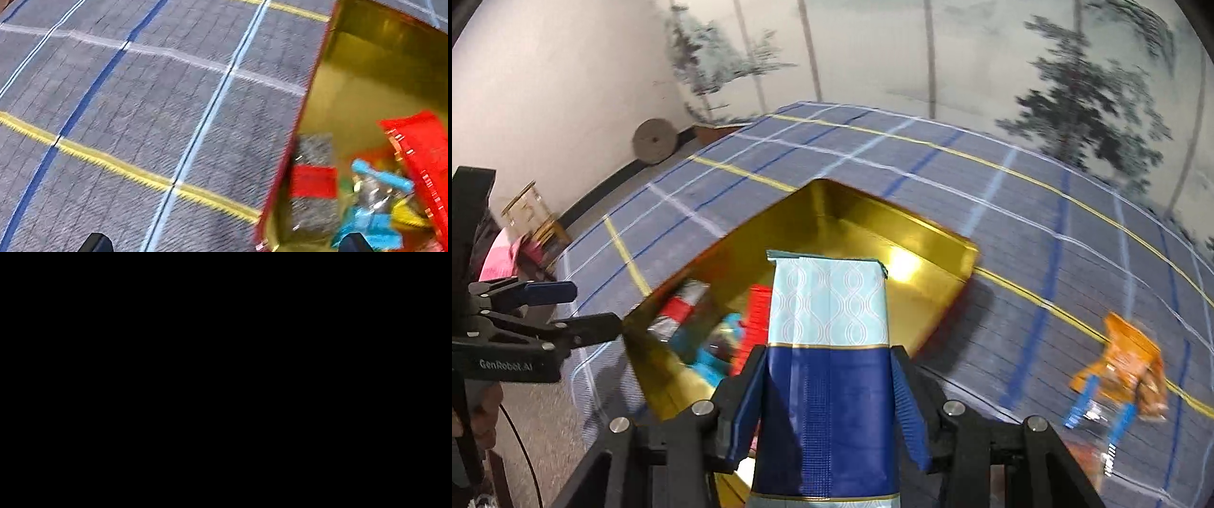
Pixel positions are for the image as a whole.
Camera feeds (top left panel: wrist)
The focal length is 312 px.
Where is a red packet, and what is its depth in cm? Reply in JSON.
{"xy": [440, 182], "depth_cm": 16.1}
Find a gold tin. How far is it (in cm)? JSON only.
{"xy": [389, 71], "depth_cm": 25.7}
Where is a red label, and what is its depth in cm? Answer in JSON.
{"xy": [311, 182], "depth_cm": 16.4}
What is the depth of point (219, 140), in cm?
21.9
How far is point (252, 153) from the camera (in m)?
0.214
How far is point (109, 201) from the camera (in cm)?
19.6
